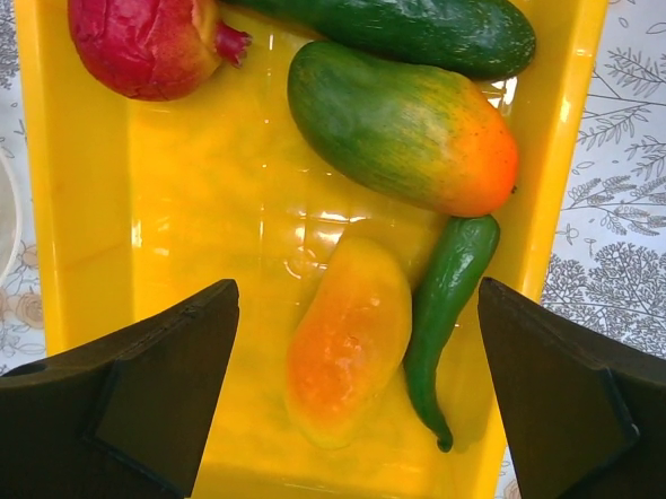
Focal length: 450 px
The side offset from the fingertips to the cucumber seen at (414, 10) works out to 2.4 cm right.
The side offset from the fingertips to the red fruit seen at (151, 36) works out to 8.8 cm left.
The side offset from the fingertips to the yellow mango seen at (352, 334) works out to 0.3 cm left.
The axial distance from the jaws to the yellow mango seen at (352, 334) is 2.2 cm.
The red fruit seen at (151, 36) appears at a camera distance of 18.6 cm.
The fingertips would draw level with the cucumber seen at (414, 10) after a forward move of 11.7 cm.
